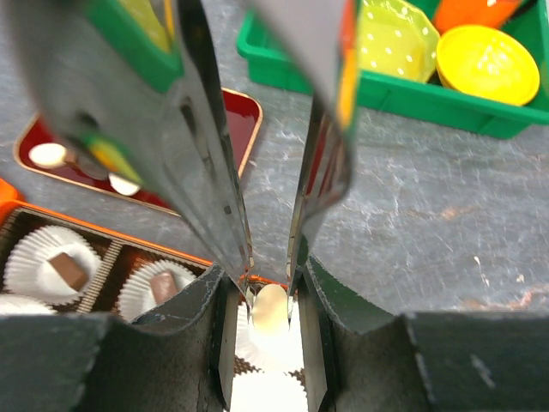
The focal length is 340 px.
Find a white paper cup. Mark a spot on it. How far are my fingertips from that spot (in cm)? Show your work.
Where the fingertips would meet: at (268, 253), depth ≈ 14.9 cm
White paper cup: at (29, 274), depth ≈ 30.7 cm
Ahead = object depth − fingertip depth = 30.7 − 14.9 = 15.8 cm
Right of the fingertips ≈ -22.3 cm
Down from the fingertips ≈ 4.2 cm
Straight-line distance = √(ahead² + right² + down²) = √(15.8² + (-22.3)² + 4.2²) = 27.7 cm
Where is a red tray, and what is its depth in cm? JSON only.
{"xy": [244, 113], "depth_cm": 40.7}
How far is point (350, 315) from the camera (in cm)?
7.7
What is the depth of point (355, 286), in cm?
33.9
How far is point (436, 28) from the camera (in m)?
0.467
